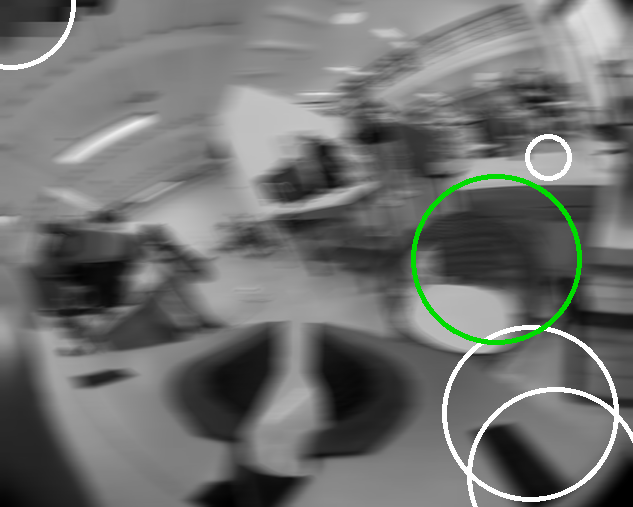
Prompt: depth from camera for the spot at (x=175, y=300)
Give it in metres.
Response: Close to 1.42 metres.

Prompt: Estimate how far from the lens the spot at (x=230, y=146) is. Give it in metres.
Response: About 2.61 metres.

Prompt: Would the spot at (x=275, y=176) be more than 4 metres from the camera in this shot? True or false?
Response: False

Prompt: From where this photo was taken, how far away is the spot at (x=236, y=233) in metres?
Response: Close to 3.51 metres.

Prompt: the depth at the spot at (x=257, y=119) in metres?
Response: Roughly 3.05 metres.

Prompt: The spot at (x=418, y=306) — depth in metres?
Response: I'd estimate 0.65 metres.

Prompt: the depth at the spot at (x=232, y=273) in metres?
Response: Looks like 3.00 metres.

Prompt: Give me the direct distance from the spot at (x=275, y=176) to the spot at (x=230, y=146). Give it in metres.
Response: Straight line: 1.17 metres.

